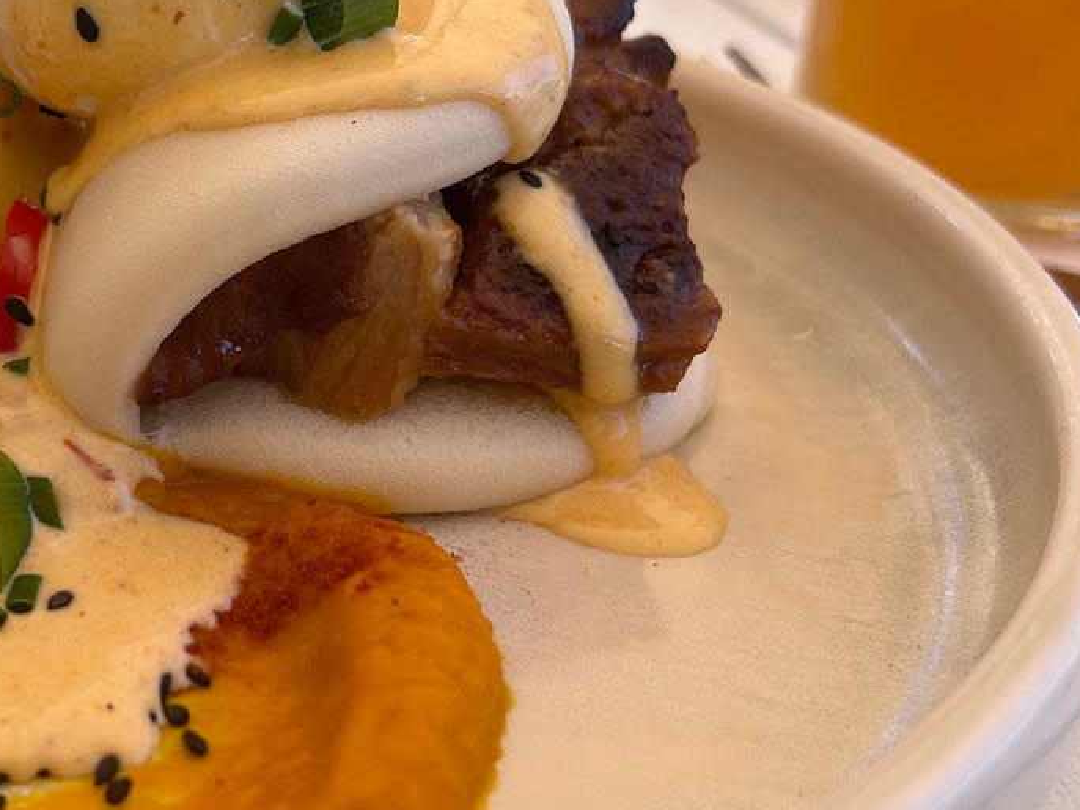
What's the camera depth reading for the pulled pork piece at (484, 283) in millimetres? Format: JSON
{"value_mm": 269}
